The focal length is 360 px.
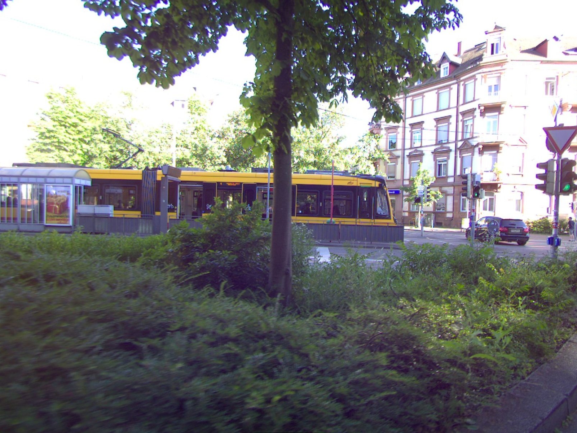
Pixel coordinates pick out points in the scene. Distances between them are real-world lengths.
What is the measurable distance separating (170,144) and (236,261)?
3770 cm

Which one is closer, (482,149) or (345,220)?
(345,220)

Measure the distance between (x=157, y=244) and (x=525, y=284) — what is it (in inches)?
215

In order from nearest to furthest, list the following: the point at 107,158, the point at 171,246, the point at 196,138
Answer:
the point at 171,246 → the point at 196,138 → the point at 107,158

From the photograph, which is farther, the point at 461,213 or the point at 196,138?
the point at 461,213

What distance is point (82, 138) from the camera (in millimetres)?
38762

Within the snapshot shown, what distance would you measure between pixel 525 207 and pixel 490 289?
35541 millimetres

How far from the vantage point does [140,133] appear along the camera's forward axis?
34312 mm

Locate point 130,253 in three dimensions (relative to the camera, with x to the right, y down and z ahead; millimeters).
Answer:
(-2785, 622, 6265)

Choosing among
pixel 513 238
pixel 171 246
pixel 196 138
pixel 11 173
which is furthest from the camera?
pixel 196 138

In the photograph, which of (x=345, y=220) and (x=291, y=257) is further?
(x=345, y=220)

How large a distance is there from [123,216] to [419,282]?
14716 mm

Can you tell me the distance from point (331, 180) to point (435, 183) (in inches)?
1028

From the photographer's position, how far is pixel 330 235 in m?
16.0

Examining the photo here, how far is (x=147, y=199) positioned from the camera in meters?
18.6

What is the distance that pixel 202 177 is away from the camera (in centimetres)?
1844

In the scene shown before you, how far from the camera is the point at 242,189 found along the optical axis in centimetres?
1836

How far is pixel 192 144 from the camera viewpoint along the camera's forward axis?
35.2m

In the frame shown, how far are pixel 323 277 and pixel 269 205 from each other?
7.45ft

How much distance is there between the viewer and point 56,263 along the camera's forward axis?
3989 millimetres

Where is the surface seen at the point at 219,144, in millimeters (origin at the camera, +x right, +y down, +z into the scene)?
(-6881, -6866, 35578)

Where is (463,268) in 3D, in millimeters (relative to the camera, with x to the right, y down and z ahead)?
(3190, 916, 6458)

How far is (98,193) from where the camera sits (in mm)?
18833
